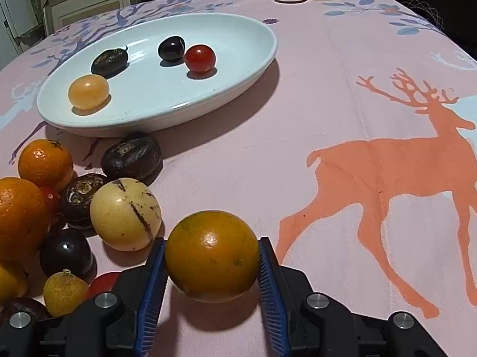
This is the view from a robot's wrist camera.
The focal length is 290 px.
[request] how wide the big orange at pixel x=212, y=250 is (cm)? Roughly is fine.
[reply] roughly 4 cm
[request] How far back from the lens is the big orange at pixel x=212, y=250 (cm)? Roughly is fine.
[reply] About 10 cm.
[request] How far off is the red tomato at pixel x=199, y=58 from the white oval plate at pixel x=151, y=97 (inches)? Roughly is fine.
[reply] My estimate is 2 in.
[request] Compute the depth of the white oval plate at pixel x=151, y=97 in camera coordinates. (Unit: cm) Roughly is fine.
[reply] Approximately 27 cm.
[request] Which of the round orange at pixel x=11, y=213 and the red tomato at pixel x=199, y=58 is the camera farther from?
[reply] The red tomato sits farther back.
